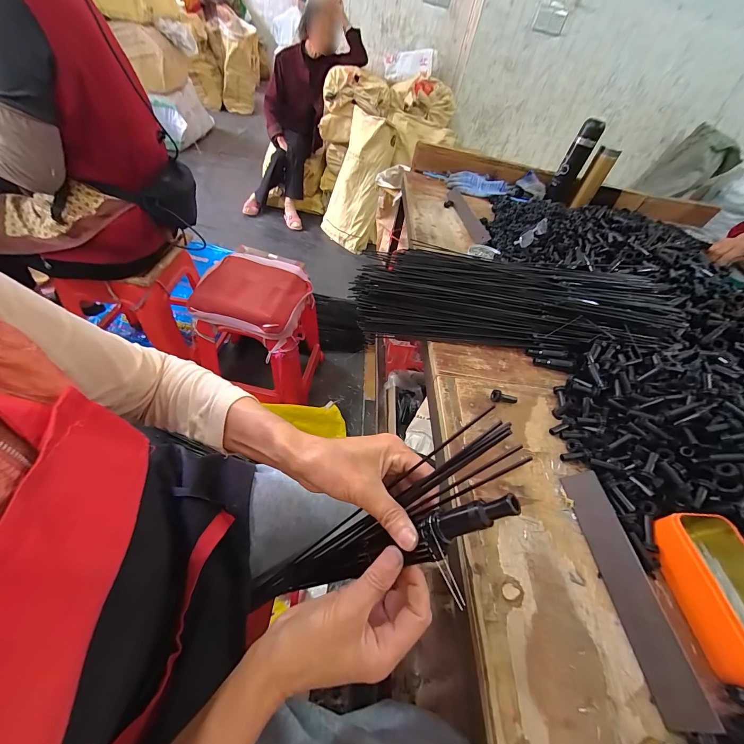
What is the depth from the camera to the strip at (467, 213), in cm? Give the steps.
Edges: (448, 190), (486, 245)
Real span across the line of sight ≈ 18.5 cm
Apparent span = √((486 − 448)² + (245 − 190)²) = 67 px
Focal length ≈ 320 px
Depth = focal length × real span / apparent span = 320 × 18.5 / 67 = 88.4 cm
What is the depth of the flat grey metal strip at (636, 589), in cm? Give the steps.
Edges: (566, 476), (697, 733)
Real span across the line of sight ≈ 30.3 cm
Apparent span = √((697 − 566)² + (733 − 476)²) = 288 px
Depth = focal length × real span / apparent span = 320 × 30.3 / 288 = 33.7 cm
